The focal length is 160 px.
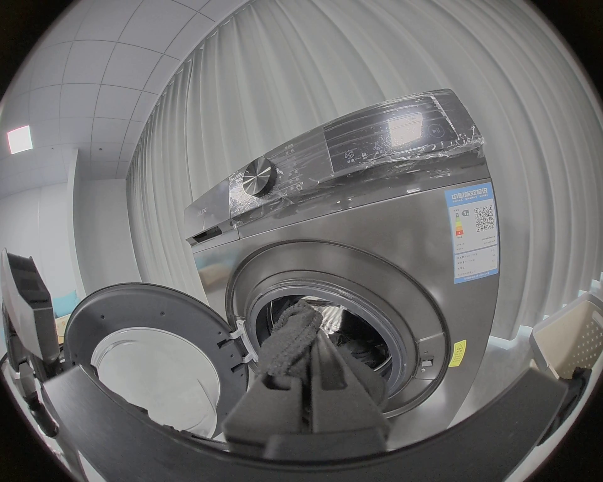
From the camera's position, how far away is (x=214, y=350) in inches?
11.44

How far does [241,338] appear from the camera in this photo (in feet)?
1.16

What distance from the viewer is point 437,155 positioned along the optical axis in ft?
0.42

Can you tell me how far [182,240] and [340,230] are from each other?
4.748 ft

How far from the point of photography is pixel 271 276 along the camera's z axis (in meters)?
0.28

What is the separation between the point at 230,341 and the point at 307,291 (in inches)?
9.82

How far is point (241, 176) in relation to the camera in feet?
0.86

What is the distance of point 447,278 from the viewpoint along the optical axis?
0.15m

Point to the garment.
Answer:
(290, 339)

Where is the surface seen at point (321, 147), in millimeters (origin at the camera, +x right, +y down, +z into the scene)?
(25, -121, 191)

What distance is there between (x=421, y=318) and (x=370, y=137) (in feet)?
0.79

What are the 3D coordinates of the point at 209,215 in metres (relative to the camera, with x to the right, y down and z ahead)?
(-0.191, -0.053, 0.306)

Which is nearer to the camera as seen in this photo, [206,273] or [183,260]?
[206,273]

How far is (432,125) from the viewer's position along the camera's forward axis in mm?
127

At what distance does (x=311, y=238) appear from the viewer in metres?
0.22

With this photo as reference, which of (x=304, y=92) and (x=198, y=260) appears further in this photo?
(x=304, y=92)

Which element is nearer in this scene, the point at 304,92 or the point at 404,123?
the point at 404,123

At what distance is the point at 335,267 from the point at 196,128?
4.404 ft
